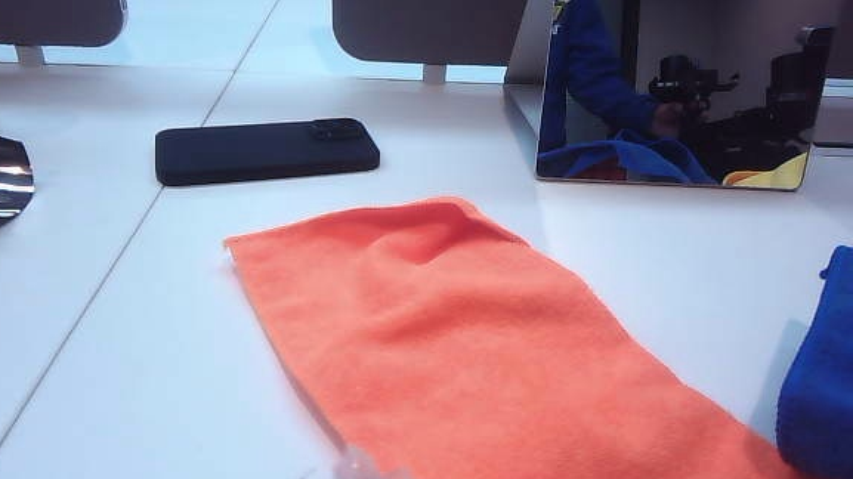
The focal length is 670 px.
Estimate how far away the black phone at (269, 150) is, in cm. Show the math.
Real size ~ 16.1 cm
Opposite edges: (156, 158), (374, 144)
Size in the image = sqrt((374 - 156)**2 + (158 - 144)**2) = 218 px
Depth = focal length * real size / size in the image = 670 * 16.1 / 218 = 49.5 cm
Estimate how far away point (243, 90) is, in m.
0.63
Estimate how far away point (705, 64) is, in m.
0.47
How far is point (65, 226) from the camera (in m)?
0.42
